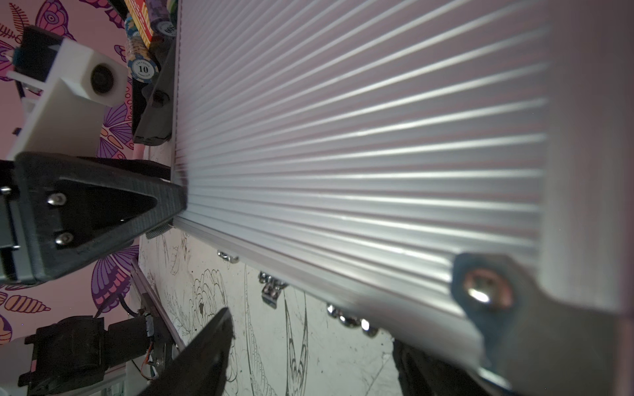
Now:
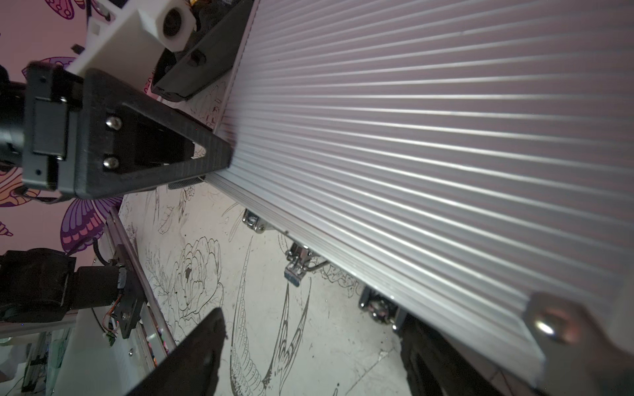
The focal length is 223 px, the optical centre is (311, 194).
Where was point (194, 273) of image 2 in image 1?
[206, 306]
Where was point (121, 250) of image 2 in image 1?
[145, 299]
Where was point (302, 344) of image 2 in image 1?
[310, 360]
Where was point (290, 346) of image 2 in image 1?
[300, 364]
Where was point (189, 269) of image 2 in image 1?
[202, 304]
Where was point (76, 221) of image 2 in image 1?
[103, 281]
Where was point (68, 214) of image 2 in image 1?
[95, 276]
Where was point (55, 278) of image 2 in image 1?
[88, 342]
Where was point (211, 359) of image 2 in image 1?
on the gripper
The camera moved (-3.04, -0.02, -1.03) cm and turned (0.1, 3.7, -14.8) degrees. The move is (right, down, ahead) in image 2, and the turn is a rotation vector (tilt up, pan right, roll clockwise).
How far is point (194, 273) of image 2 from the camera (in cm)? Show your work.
Match in image 1: (206, 306)
Lens distortion: small, but non-square pixels can throw off triangulation
Depth: about 27.0 cm
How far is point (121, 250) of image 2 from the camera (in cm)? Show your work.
Match in image 1: (145, 299)
Lens distortion: small, but non-square pixels can throw off triangulation
Depth: about 44.7 cm
